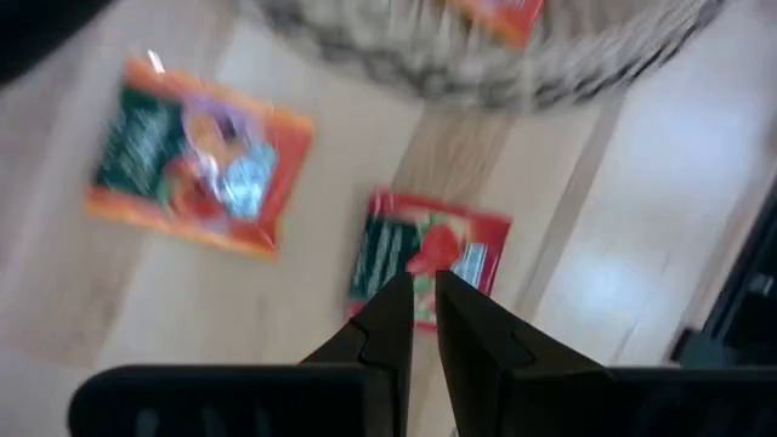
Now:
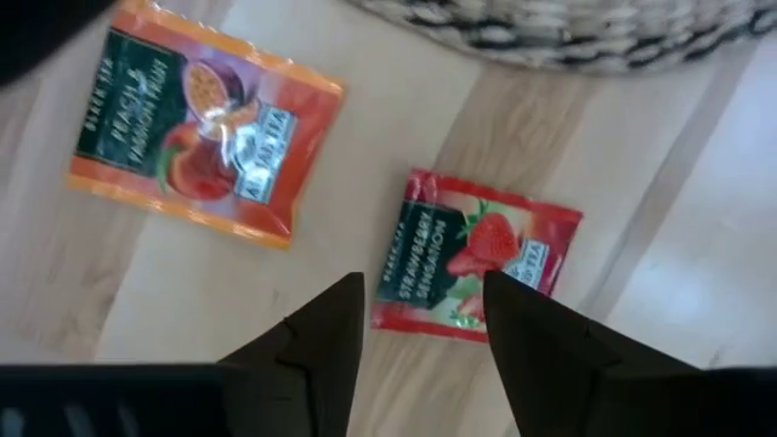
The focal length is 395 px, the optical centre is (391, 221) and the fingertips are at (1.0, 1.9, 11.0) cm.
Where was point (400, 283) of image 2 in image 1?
[367, 284]
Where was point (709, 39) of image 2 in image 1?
[592, 86]
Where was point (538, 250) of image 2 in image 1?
[478, 252]
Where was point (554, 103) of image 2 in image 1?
[482, 134]
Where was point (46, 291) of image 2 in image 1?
[56, 307]
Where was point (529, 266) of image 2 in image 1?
[472, 265]
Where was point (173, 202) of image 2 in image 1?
[175, 222]
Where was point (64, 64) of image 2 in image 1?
[79, 117]
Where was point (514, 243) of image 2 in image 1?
[458, 246]
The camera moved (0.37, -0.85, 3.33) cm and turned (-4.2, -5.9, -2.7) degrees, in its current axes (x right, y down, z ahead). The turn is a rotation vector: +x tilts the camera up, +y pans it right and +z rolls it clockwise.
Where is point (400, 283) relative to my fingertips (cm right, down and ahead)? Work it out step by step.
Same point in image 1: (367, 284)
Lens distortion: small
Without the rotation = (367, 284) rotated by (4.2, 5.9, 2.7) degrees = (406, 254)
Parallax in y = 254 − 283 = -29 px
Pixels from centre = 254 − 221 = 33 px
Depth = (focal length × move down − pixels from centre × move ahead) / parallax = (395 × (-0.85) − 33 × 3.33) / (-29) = (-335.75 − 109.89) / (-29) = -445.64 / (-29) = 15.4 cm
Right of the camera = (x − centre x) × depth / focal length = (400 − 391) × 15.4 / 395 = 0.4 cm
Down from the camera = (y − centre y) × depth / focal length = (283 − 221) × 15.4 / 395 = 2.4 cm
From the fingertips = (right, down, depth) − fingertips = (0.4, 2.4, 15.4) − (1.0, 1.9, 11.0) = (-0.6, 0.5, 4.4) cm
Between the fingers? no
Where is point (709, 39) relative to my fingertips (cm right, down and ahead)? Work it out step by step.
Same point in image 1: (592, 86)
Lens distortion: small
Without the rotation = (592, 86) rotated by (4.2, 5.9, 2.7) degrees = (661, 55)
Parallax in x = 661 − 709 = -48 px
Pixels from centre = 661 − 391 = 270 px
Depth = (focal length × move right − pixels from centre × move ahead) / parallax = (395 × 0.37 − 270 × 3.33) / (-48) = (146.15 − 899.1) / (-48) = -752.95 / (-48) = 15.7 cm
Right of the camera ≈ 12.8 cm
Down from the camera ≈ -7.4 cm
From the fingertips = (right, down, depth) − fingertips = (12.8, -7.4, 15.7) − (1.0, 1.9, 11.0) = (11.8, -9.3, 4.7) cm
Between the fingers? no
